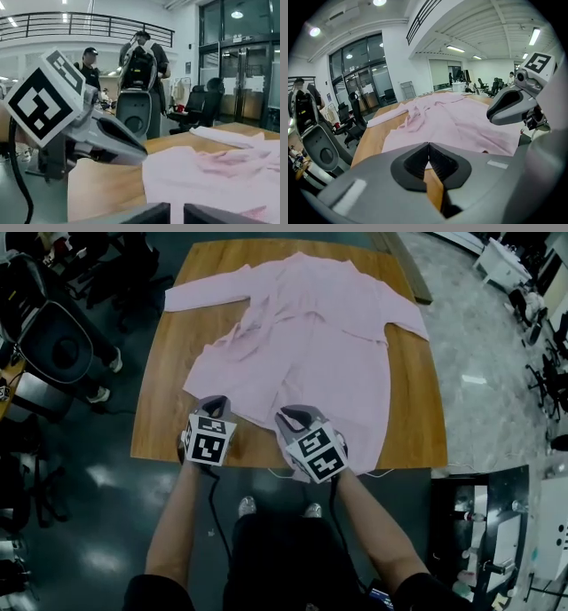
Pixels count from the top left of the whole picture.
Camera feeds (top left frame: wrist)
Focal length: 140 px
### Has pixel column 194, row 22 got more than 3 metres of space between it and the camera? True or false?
true

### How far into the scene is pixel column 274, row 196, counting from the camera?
roughly 0.15 metres

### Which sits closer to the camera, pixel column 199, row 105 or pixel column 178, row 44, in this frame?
pixel column 199, row 105

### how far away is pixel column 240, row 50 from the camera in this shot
roughly 3.33 metres

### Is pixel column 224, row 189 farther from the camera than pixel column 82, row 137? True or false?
true

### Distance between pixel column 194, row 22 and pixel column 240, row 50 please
roughly 2.18 metres

